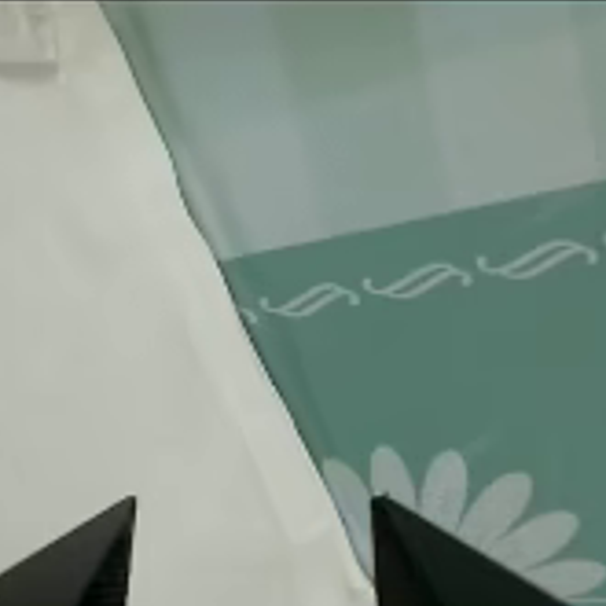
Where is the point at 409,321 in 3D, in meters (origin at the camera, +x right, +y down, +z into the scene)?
(0.035, 0.006, 0.280)

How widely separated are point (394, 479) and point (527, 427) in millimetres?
49

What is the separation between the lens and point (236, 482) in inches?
12.42

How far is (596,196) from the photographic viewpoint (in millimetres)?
255

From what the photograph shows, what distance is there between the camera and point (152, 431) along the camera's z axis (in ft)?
1.040

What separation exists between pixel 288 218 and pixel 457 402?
3.27 inches

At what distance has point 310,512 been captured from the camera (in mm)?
310

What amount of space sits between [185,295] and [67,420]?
0.252 feet

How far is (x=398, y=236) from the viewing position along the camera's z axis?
0.273 m

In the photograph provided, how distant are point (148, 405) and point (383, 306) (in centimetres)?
9.9

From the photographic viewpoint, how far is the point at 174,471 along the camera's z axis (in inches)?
12.60

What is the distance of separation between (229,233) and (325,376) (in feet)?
0.195

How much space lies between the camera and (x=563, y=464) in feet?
0.919

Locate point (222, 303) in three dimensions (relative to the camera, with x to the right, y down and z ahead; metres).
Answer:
(-0.028, 0.000, 0.296)

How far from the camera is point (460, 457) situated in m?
0.288

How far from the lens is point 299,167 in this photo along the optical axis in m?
0.274

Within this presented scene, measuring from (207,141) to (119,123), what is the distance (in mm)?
32

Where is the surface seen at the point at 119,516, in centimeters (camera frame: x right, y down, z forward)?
(-3.9, 4.5, 17.5)
